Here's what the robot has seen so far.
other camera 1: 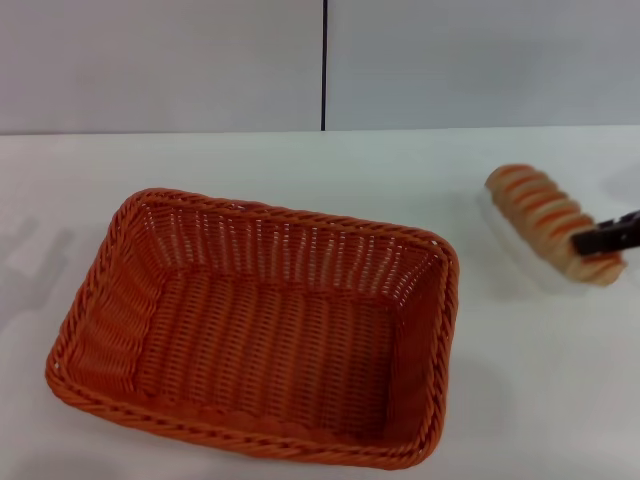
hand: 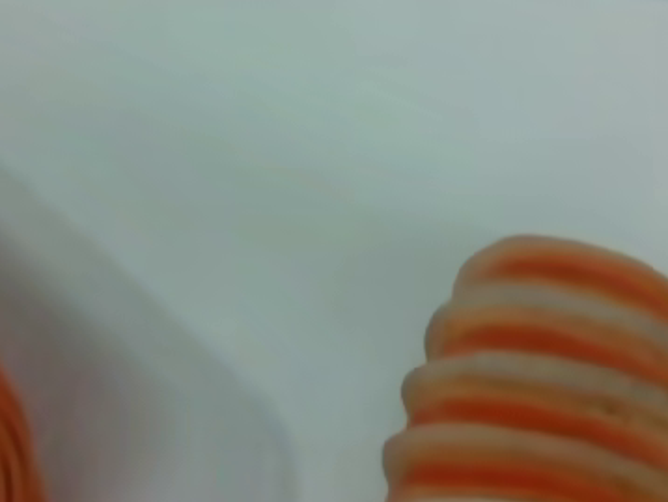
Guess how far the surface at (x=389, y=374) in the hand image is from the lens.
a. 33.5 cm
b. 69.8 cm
a. 33.5 cm
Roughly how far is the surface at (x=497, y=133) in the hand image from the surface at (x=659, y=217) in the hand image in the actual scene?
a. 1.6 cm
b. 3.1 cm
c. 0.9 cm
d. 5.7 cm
d. 5.7 cm
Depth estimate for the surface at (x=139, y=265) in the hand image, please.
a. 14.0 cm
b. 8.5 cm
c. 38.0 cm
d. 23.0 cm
c. 38.0 cm
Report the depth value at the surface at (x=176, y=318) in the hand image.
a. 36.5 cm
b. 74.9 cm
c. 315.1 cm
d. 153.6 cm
a. 36.5 cm
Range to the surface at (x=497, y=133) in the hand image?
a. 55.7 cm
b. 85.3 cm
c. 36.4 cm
c. 36.4 cm
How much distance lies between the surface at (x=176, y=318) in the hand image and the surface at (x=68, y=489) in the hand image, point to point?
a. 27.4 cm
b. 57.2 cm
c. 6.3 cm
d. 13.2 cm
c. 6.3 cm
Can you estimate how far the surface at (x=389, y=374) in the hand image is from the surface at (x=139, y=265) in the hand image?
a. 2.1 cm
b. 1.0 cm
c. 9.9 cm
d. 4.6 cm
c. 9.9 cm
